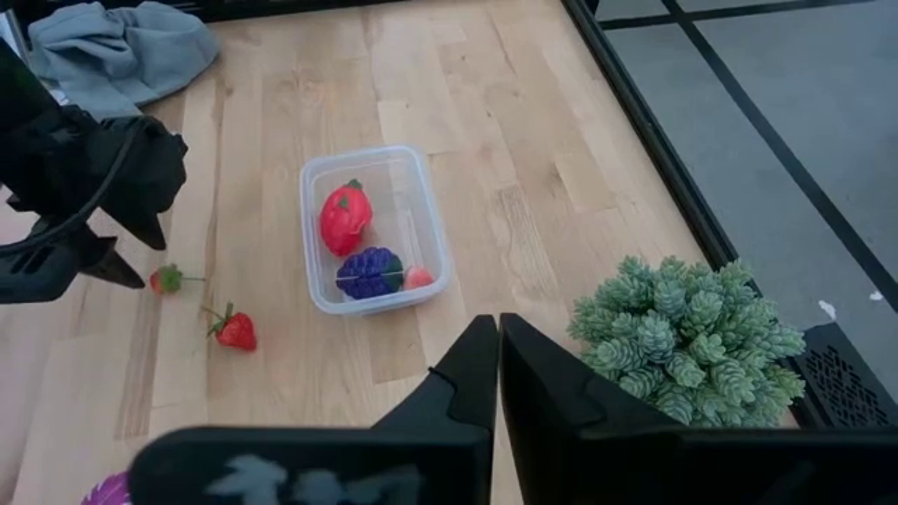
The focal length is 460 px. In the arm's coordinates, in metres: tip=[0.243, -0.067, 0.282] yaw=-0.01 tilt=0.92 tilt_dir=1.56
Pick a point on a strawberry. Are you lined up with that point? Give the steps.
Strawberry: at (236, 330)
Spot straight below the gripper: (463, 475)
Error right in the picture ≈ -0.194 m
Error up in the picture ≈ 0.110 m
Picture right, in the arm's axes = (cos(yaw), sin(yaw)) = (cos(-0.01), sin(-0.01)) = (1.000, -0.010)
Picture up, in the arm's axes = (-sin(yaw), cos(yaw)) = (0.010, 1.000)
Move = error right × picture right + error up × picture up = -0.194 × (1.000, -0.010) + 0.110 × (0.010, 1.000) = (-0.193, 0.112) m
Goal = tip + move = (0.243, -0.067) + (-0.193, 0.112) = (0.050, 0.045) m
Distance to move = √((-0.193)² + 0.112²) = 0.223 m
Lined up (within 0.02 m)? 0.223 ≥ 0.02, so no
